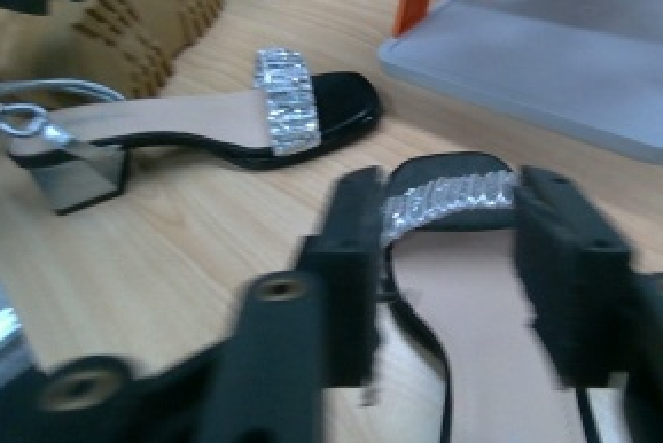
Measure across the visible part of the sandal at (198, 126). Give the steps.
Physical size ≈ 23.5 cm
Endpoints: (9, 151), (380, 104)
Size in the image = sqrt((380 - 9)^2 + (151 - 104)^2) = 374 px
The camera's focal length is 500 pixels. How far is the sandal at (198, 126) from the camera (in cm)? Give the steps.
Distance = focal length * physical size / size in the image = 500 * 23.5 / 374 = 31.4 cm
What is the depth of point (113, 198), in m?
0.343
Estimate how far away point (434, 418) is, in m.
0.201
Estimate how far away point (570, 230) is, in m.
0.078
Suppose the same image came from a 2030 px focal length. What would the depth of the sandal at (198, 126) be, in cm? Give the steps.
Distance = focal length * physical size / size in the image = 2030 * 23.5 / 374 = 127.6 cm
